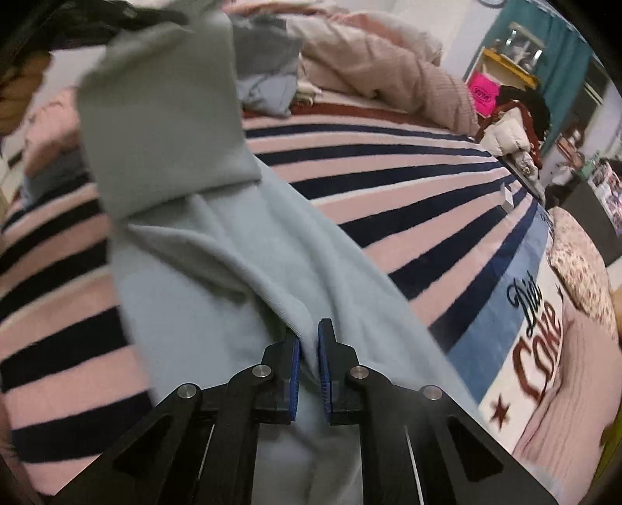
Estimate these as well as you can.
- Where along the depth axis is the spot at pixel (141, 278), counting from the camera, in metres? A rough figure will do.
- ~0.15 metres
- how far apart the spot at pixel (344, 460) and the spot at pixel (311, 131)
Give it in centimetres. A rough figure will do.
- ~40 centimetres
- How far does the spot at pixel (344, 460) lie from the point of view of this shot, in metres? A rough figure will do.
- ~0.11 metres
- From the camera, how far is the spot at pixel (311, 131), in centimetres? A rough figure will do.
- ~34 centimetres
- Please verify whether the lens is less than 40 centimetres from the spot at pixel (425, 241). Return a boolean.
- true
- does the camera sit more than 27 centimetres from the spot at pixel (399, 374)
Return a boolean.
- false
